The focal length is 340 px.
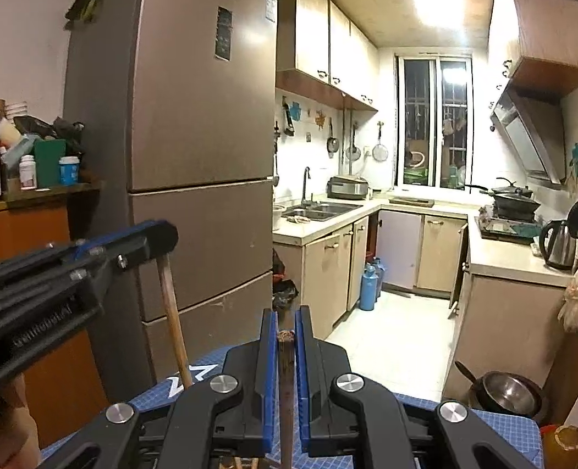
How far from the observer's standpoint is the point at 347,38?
2.217 metres

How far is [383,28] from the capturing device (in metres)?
2.441

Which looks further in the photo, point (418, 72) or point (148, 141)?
point (418, 72)

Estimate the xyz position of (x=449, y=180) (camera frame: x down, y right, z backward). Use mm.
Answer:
(-523, 1584, -3062)

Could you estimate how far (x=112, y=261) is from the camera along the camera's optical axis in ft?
0.449

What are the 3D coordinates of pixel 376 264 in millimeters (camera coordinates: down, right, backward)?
(255, 742, -2810)

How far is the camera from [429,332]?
222.5 centimetres

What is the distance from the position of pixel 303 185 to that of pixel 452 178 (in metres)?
1.615

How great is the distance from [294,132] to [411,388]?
1.948 meters

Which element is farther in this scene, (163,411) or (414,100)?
(414,100)

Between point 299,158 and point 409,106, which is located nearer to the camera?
point 299,158

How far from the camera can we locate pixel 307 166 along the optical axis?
2500 mm

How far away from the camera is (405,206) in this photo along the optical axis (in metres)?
2.785

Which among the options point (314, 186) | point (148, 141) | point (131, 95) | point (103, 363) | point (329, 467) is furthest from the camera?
point (314, 186)

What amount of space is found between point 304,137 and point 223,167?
181.3cm

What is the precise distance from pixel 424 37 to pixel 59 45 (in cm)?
283.6

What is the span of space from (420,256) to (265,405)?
2903 millimetres

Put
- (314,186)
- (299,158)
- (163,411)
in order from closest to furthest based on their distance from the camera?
(163,411) < (299,158) < (314,186)

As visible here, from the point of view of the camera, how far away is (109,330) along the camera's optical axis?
3.257 ft

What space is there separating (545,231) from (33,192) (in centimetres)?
186.2

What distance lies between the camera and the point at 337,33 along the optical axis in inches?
81.57

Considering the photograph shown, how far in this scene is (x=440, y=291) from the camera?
274.2cm

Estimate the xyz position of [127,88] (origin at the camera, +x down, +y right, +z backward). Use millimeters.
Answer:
(-361, -399, -715)
